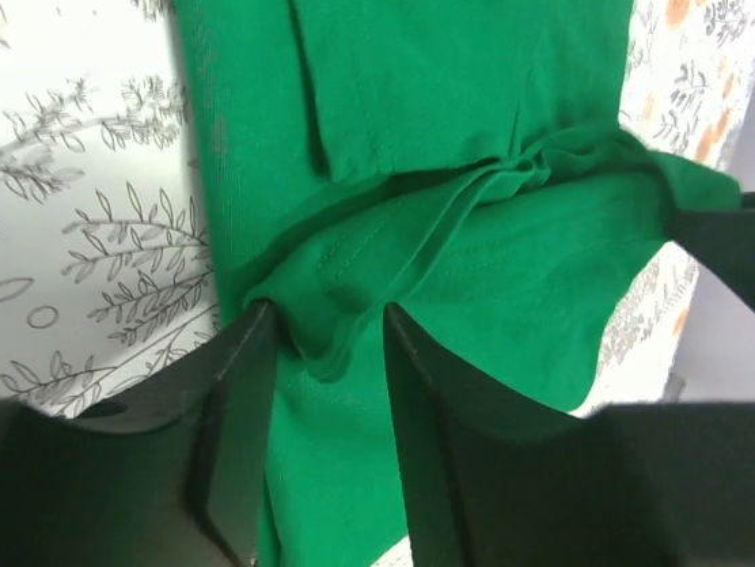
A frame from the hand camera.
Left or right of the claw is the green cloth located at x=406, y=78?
right
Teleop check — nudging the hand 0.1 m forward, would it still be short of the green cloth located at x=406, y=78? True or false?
false
